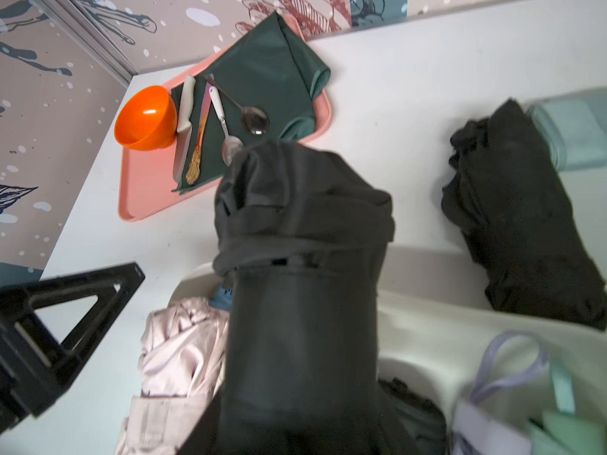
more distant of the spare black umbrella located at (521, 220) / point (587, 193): point (587, 193)
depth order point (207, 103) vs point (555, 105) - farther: point (207, 103)
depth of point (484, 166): 9 in
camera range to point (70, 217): 19 in
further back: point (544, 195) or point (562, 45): point (562, 45)
